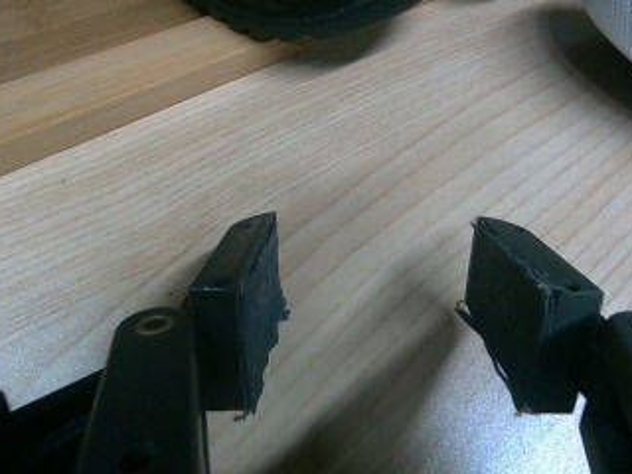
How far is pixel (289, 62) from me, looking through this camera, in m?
0.151 meters

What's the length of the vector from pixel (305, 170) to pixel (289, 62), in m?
0.047 meters

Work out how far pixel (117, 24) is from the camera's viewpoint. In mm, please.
143 millimeters

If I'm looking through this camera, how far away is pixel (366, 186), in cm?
12.9 centimeters

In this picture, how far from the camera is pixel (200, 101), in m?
0.139 meters

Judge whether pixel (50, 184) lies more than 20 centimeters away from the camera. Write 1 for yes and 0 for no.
0

